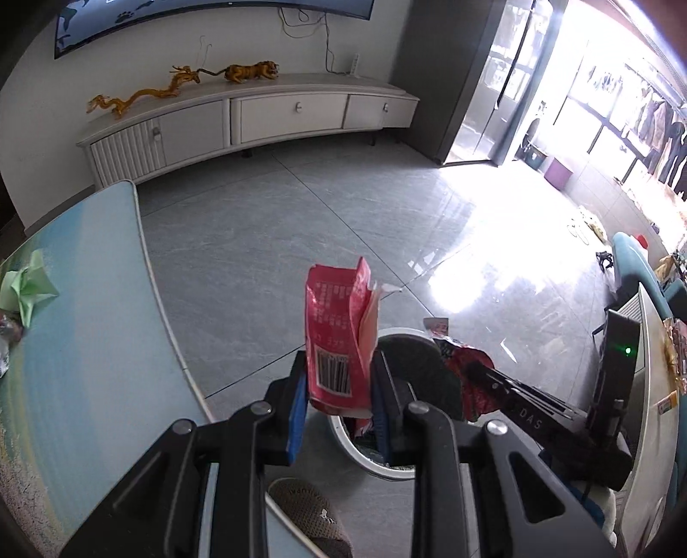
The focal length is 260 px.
Point (x=136, y=360) is at a depth of 0.15 m.
The real-world distance between point (x=530, y=250) and point (x=183, y=194) is approximately 1.79 m.
The distance from the camera to point (x=509, y=223) is 1.32 m.
Comparing how far point (x=285, y=153) and point (x=183, y=194) are from the camera, the nearer is point (x=183, y=194).
Point (x=248, y=165) lies at roughly 1.11 m from the camera.
In camera coordinates, point (x=371, y=63) has a depth of 1.23 m.
The 3D distance between point (x=285, y=153) and point (x=509, y=223) comes to 1.34 m.
